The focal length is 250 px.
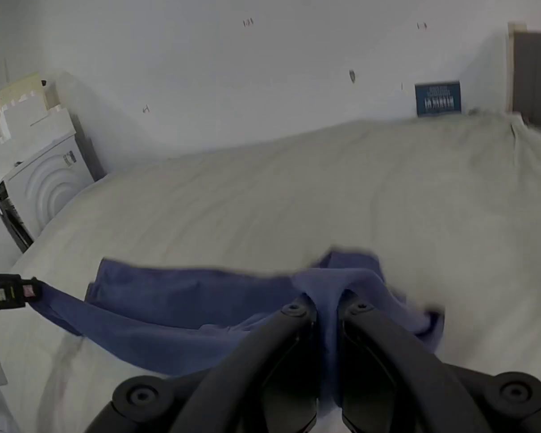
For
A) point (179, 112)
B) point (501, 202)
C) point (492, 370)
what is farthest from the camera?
point (179, 112)

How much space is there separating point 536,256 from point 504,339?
135mm

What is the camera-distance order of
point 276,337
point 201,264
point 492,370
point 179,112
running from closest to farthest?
point 276,337 → point 492,370 → point 201,264 → point 179,112

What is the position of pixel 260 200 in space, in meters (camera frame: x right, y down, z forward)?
(-0.022, -0.036, 0.567)

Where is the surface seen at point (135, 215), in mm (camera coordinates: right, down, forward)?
(-413, 9, 718)

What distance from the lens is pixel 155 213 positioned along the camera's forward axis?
684 mm

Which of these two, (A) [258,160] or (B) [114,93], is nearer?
(A) [258,160]

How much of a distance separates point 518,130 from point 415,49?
458 mm

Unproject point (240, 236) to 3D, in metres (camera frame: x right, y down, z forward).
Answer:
(-0.057, 0.038, 0.482)

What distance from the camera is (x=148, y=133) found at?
47.24 inches

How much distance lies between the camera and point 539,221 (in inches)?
8.97

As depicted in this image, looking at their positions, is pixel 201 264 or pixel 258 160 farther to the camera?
pixel 258 160

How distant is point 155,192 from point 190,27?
66.7 centimetres

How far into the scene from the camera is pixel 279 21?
0.723 metres

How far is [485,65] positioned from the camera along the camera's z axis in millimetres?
554

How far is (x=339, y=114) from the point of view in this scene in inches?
34.06

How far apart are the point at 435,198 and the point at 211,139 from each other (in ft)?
3.187

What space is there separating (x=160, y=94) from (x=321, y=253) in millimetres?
1088

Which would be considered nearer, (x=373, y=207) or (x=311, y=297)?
(x=311, y=297)

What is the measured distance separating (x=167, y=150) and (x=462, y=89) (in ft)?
4.439

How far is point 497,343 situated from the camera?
17.0 centimetres

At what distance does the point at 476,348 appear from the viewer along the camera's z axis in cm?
18.0

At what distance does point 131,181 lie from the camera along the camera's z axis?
3.430ft
